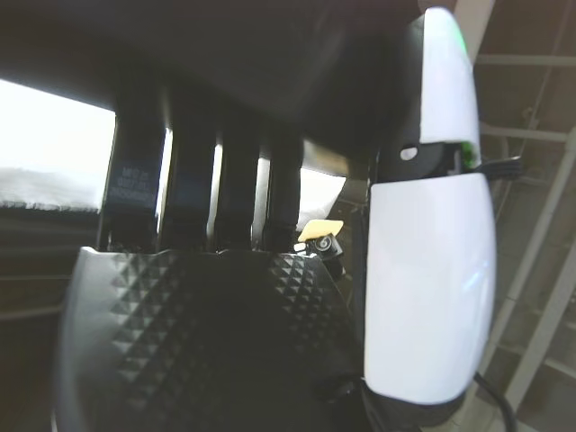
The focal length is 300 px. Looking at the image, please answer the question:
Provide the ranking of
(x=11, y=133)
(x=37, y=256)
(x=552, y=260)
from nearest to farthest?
(x=11, y=133) → (x=37, y=256) → (x=552, y=260)

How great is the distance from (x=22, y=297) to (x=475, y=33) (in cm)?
233.8

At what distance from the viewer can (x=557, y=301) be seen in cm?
174.1

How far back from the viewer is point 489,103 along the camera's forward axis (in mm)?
1965

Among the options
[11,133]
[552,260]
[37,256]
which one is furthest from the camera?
[552,260]

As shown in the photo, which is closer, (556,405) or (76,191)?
(76,191)

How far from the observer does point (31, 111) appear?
0.26 metres

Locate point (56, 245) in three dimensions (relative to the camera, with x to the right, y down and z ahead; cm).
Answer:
(-30.3, 1.0, 36.8)

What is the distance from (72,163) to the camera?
318 mm

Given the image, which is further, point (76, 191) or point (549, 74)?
point (549, 74)

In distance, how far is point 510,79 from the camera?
6.202 ft

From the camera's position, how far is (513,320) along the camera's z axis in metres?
1.86

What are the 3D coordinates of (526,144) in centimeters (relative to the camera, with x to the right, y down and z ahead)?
(148.2, -60.4, 189.7)

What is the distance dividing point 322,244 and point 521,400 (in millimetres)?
2283

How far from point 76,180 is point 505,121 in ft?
7.85

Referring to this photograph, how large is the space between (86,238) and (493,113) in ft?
7.82

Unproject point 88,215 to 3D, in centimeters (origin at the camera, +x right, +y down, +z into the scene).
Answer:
(-26.1, -2.8, 36.8)

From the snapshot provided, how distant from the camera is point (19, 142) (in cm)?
27.4

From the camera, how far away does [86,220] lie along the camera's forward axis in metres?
0.37

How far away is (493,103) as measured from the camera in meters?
1.95

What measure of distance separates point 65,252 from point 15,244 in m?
0.06

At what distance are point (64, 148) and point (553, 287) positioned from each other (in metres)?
2.33
